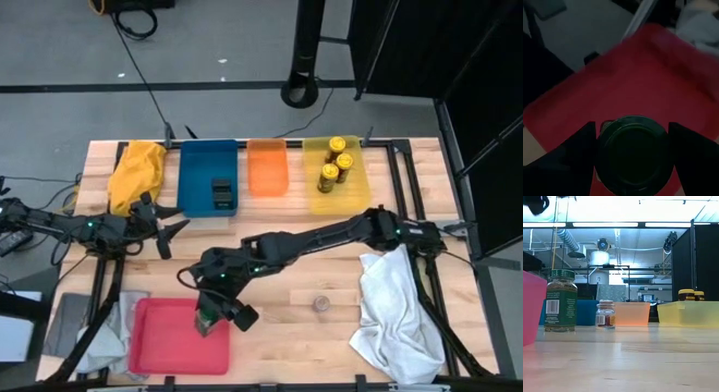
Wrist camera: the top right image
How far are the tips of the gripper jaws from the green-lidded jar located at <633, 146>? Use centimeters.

approx 1.8 cm

